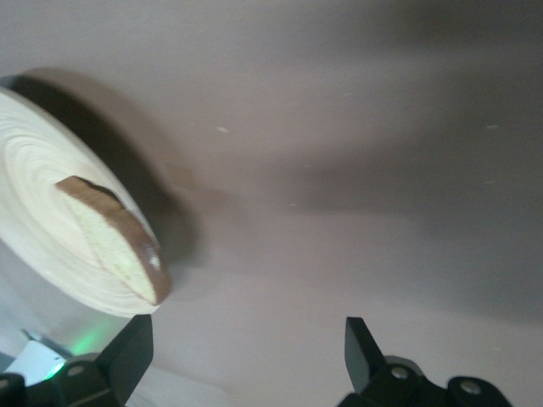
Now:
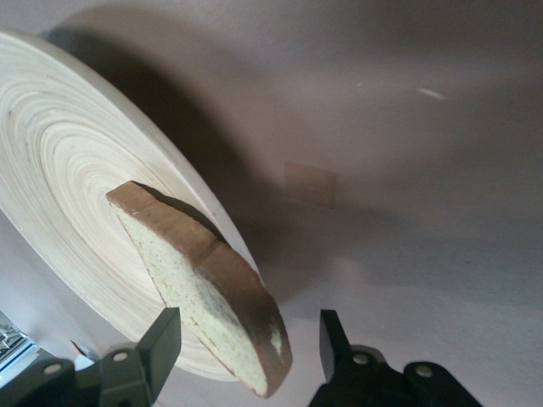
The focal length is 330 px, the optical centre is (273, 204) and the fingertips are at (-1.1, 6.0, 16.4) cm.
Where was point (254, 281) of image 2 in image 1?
[139, 227]
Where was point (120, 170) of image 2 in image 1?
[64, 168]
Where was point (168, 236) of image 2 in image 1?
[94, 206]
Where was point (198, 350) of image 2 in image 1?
[127, 299]
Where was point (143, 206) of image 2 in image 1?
[80, 191]
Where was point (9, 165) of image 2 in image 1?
out of view
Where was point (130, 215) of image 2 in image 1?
[71, 197]
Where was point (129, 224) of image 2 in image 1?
[71, 203]
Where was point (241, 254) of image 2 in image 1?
[134, 214]
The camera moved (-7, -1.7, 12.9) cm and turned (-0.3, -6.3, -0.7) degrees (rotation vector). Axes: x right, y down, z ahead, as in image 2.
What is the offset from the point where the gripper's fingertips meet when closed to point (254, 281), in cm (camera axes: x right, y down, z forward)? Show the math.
Same point in image 1: (139, 227)
Lens distortion: small
Without the rotation = (139, 227) rotated by (0.3, 6.3, 0.7) degrees = (179, 223)
Parallax in x = 179 - 254 = -75 px
Pixels from centre = 179 - 273 = -94 px
Depth = (focal length · move right - pixels from centre · move ahead) / parallax = (330 · (-7) - (-94) · 12.9) / (-75) = (-2310 - (-1212.6)) / (-75) = -1097.4 / (-75) = 14.6 cm
Right of the camera = (x - centre x) · depth / focal length = (254 - 273) · 14.6 / 330 = -0.8 cm
Down from the camera = (y - centre y) · depth / focal length = (281 - 204) · 14.6 / 330 = 3.4 cm
From the fingertips = (right, down, depth) - fingertips = (-0.8, 3.4, 14.6) - (-1.1, 6.0, 16.4) = (0.3, -2.6, -1.8) cm
Would closing now pinch that exact spot? no
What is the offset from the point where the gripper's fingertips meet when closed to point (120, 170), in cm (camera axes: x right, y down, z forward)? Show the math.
Same point in image 1: (64, 168)
Lens distortion: small
Without the rotation = (64, 168) rotated by (0.3, 6.3, 0.7) degrees = (112, 166)
Parallax in x = 112 - 120 = -8 px, too small to triangulate
Depth by eye ≈ 22.1 cm
Right of the camera ≈ -10.4 cm
Down from the camera ≈ -2.3 cm
From the fingertips = (right, down, depth) - fingertips = (-10.4, -2.3, 22.1) - (-1.1, 6.0, 16.4) = (-9.3, -8.3, 5.7) cm
Would closing now pinch that exact spot? no
